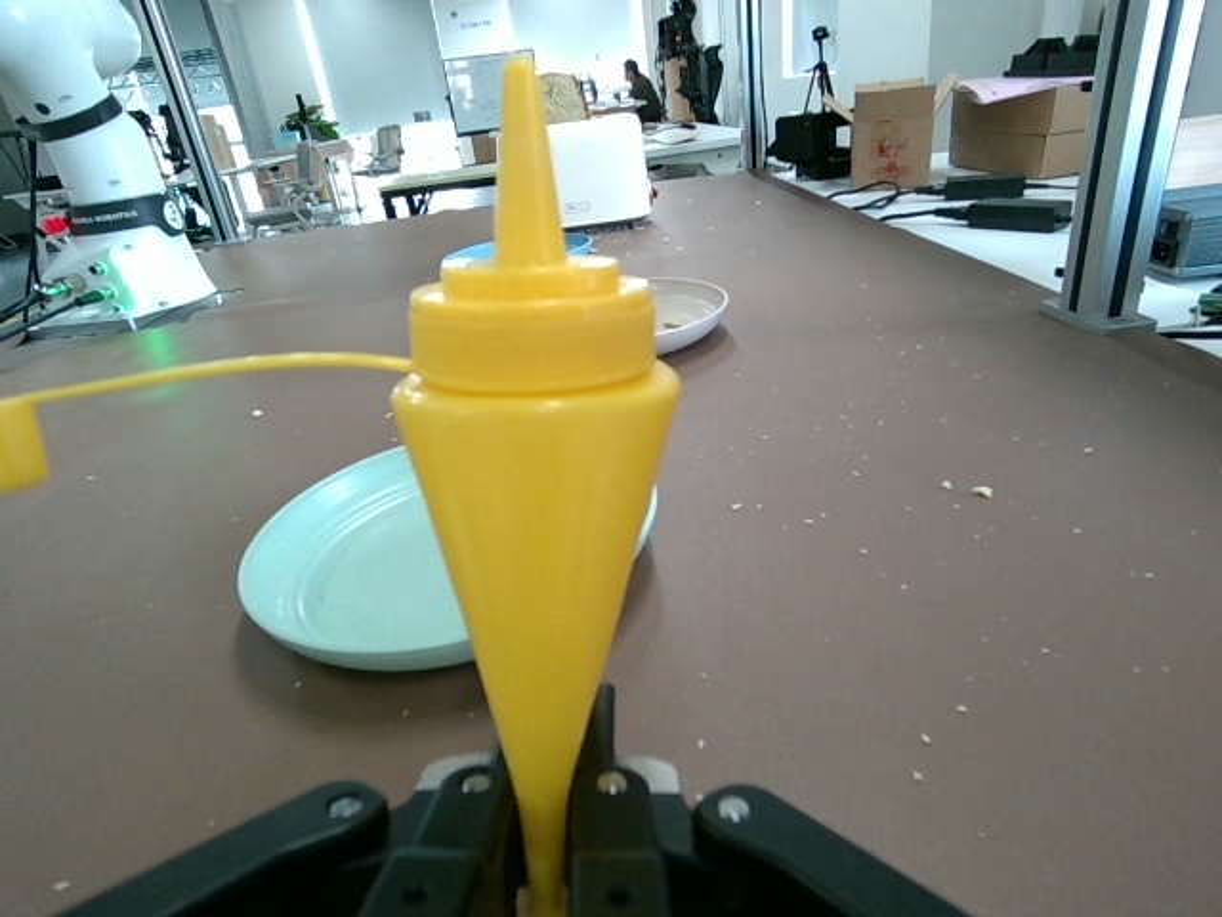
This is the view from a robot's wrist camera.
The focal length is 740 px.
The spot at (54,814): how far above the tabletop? roughly 0.0 cm
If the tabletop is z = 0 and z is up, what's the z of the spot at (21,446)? roughly 11.1 cm
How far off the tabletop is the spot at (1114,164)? roughly 11.7 cm
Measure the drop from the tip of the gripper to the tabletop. roughly 7.6 cm
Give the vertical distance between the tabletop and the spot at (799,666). roughly 0.0 cm
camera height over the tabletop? roughly 20.1 cm
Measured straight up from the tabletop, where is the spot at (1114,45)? roughly 19.0 cm
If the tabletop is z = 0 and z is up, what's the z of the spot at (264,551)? roughly 2.1 cm
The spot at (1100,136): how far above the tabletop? roughly 13.5 cm
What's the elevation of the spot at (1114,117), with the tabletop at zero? roughly 14.7 cm
